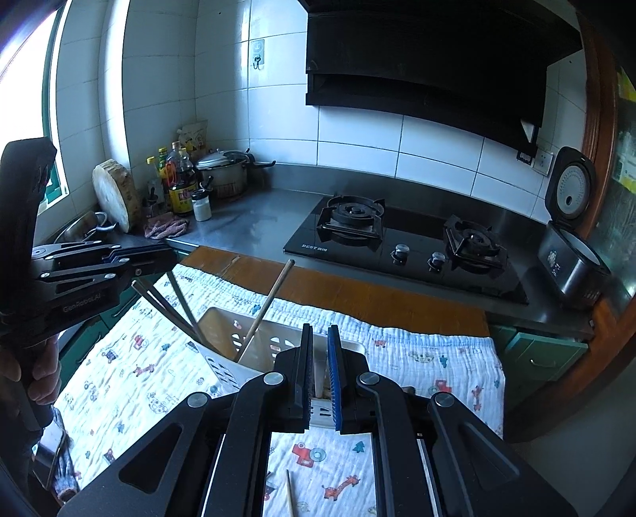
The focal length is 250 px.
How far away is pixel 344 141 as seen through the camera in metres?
0.877

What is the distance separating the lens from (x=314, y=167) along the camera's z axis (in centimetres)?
95.5

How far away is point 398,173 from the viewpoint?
34.84 inches

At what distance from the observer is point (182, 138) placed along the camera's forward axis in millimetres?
894

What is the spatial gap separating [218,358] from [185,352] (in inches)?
7.89

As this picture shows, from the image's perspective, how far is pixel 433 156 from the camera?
0.794 m

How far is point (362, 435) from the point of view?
28.7 centimetres

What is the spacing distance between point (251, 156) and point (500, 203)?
3.351 ft

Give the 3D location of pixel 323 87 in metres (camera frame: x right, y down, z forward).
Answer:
(0.024, -0.670, 0.711)

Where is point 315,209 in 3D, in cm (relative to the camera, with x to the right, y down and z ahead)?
(-0.6, -22.1, 87.0)

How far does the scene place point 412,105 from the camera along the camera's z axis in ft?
2.167

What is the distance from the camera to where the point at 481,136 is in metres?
0.668

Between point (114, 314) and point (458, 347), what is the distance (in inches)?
36.08

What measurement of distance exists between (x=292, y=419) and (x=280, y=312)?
0.416 metres

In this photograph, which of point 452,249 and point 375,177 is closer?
point 452,249

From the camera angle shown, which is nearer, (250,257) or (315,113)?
(250,257)

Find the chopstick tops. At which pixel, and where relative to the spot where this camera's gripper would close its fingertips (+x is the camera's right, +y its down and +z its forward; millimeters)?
(156,303), offset (-161, -4, 77)

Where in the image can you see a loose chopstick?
(289, 493)

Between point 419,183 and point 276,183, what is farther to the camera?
point 276,183
